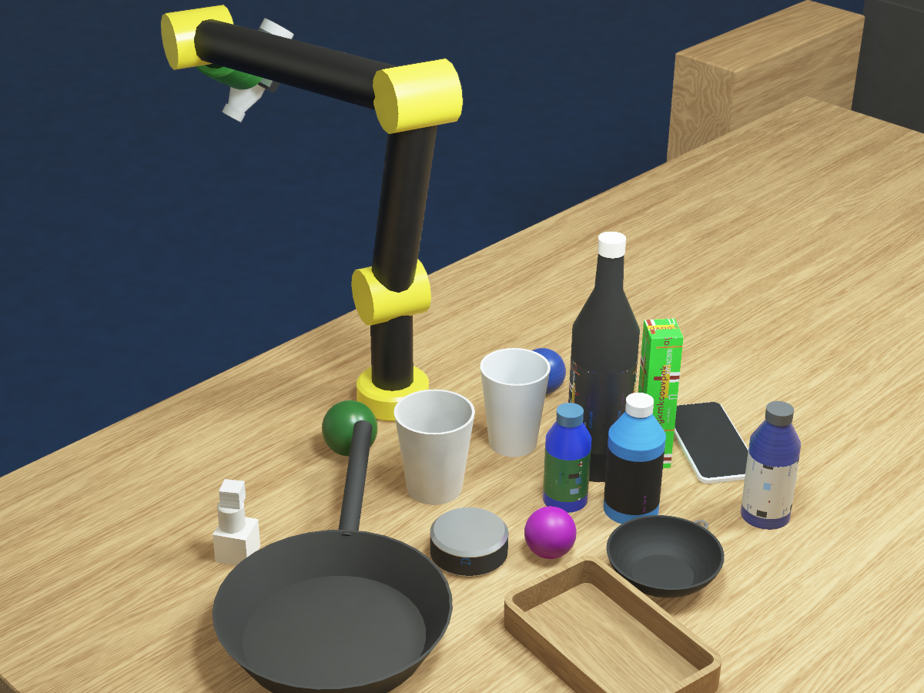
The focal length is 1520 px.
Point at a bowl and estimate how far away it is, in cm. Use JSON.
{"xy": [665, 555], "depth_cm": 166.2}
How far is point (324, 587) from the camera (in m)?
1.612
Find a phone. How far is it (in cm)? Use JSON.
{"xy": [711, 443], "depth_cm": 183.8}
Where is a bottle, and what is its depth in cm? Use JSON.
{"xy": [567, 460], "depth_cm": 169.4}
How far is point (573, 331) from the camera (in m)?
1.712
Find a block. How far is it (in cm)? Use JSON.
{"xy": [232, 494], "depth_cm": 161.3}
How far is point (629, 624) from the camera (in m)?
1.567
